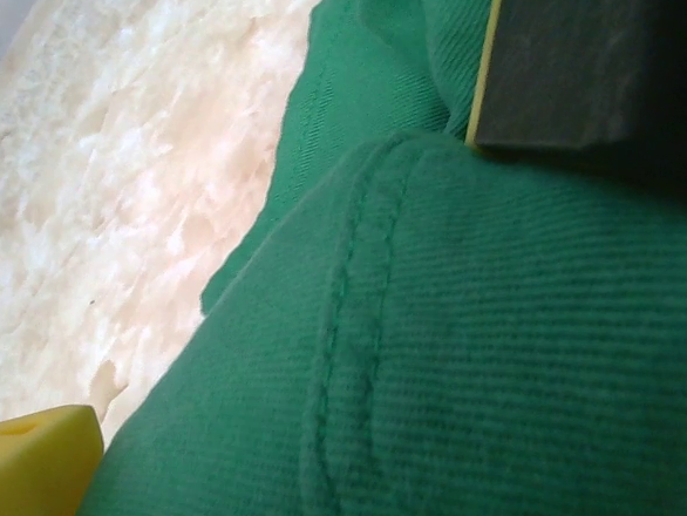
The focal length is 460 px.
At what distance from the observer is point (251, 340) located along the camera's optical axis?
67 mm

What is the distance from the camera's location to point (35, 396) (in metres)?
0.284

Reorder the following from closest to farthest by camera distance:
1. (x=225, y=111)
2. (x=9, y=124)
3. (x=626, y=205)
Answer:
(x=626, y=205) → (x=225, y=111) → (x=9, y=124)

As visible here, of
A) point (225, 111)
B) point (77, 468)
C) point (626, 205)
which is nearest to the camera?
point (626, 205)

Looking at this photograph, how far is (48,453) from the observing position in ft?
0.251

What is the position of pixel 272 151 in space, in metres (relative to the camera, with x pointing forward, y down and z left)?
(0.219, -0.051, 0.034)

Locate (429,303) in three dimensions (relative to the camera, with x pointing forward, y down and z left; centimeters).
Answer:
(5.5, 0.5, -1.0)

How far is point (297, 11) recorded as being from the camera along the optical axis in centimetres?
23.4

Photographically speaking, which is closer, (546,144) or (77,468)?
(546,144)

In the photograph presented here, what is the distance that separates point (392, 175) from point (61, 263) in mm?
308

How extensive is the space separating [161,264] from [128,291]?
0.098 ft

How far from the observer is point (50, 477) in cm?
7.7

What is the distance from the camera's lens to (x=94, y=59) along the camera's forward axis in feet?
1.141

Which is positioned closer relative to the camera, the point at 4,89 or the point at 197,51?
the point at 197,51

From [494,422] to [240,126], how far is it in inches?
8.63

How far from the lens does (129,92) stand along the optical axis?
12.09 inches

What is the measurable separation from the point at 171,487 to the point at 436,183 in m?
0.056

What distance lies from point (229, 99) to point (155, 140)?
0.062 metres

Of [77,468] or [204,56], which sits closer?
[77,468]

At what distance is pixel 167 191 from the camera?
0.258 metres

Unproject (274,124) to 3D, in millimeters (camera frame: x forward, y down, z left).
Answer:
(223, -65, 33)

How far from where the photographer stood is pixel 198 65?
0.270 metres

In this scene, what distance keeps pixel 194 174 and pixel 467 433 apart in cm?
23.1
